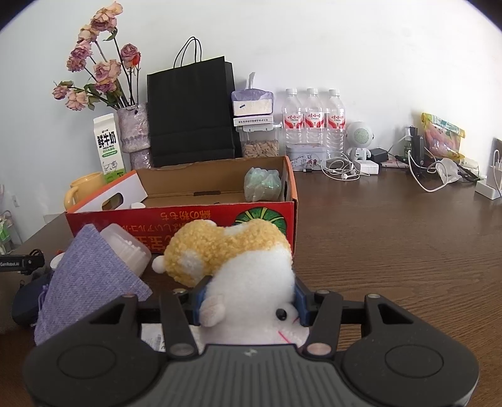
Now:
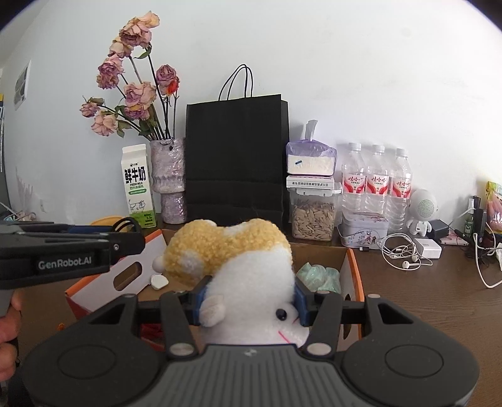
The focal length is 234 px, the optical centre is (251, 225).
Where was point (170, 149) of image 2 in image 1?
[135, 113]
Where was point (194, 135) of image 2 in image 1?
[155, 98]
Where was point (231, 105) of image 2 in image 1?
[184, 71]
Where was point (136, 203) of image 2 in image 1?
[109, 164]
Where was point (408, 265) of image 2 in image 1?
[346, 176]
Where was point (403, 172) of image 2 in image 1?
[337, 108]
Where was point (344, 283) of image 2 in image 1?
[283, 179]
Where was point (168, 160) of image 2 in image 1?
[134, 122]
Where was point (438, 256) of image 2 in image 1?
[376, 172]
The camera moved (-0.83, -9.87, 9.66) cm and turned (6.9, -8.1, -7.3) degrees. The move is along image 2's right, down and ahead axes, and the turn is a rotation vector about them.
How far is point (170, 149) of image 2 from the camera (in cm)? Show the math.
Same point in image 1: (135, 113)
Lens distortion: too large to triangulate
Depth ≈ 55.0 cm
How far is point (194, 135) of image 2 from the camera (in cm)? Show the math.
Same point in image 1: (155, 98)
Lens distortion: too large to triangulate
Depth ≈ 53.5 cm
